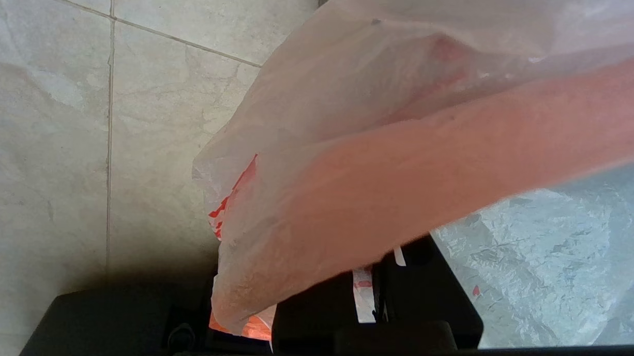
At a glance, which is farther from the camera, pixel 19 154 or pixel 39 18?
pixel 19 154

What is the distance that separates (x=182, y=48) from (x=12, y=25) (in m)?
0.146

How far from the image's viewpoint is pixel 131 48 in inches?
12.99

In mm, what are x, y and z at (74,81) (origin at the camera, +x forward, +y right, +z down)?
(346, -247, -98)

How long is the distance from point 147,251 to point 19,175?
0.180m

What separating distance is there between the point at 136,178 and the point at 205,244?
0.469 ft

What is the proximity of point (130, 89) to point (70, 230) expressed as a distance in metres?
0.241

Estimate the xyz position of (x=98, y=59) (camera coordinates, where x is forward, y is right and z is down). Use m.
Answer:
(0.334, -0.215, -0.117)

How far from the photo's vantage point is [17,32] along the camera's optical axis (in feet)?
1.031

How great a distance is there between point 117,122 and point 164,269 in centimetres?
25.6

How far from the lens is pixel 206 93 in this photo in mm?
365

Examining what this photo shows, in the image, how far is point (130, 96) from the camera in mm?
360

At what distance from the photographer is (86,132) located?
0.381m

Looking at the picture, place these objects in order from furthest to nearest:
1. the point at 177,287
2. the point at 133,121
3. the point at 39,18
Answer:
1. the point at 177,287
2. the point at 133,121
3. the point at 39,18

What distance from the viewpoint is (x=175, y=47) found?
1.093 feet

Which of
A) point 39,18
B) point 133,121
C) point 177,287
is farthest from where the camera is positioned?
point 177,287

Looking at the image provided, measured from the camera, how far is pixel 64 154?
39.4cm

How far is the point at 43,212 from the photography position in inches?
17.25

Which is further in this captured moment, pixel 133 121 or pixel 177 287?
pixel 177 287

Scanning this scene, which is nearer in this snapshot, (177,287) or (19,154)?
(19,154)

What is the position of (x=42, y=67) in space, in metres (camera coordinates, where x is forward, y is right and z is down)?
(0.335, -0.270, -0.108)

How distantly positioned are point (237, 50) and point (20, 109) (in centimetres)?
23.9

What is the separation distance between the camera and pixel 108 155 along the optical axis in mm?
401
